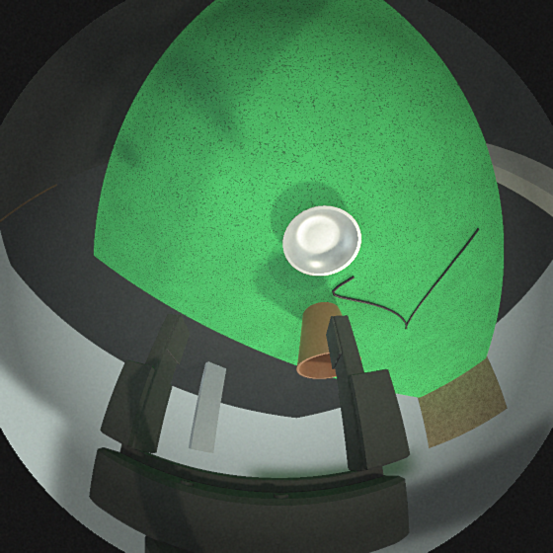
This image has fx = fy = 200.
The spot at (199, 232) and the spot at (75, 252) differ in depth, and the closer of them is the spot at (199, 232).
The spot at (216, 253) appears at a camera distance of 22.5 centimeters.
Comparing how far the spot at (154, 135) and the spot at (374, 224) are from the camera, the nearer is the spot at (154, 135).
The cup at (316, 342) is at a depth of 21.7 centimeters.
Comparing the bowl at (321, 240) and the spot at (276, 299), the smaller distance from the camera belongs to the bowl at (321, 240).
